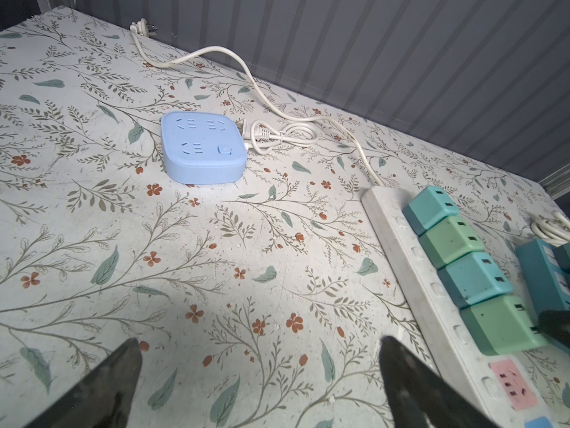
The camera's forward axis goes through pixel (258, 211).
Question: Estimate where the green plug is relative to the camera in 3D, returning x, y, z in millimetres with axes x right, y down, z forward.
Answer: (219, 97, 223)

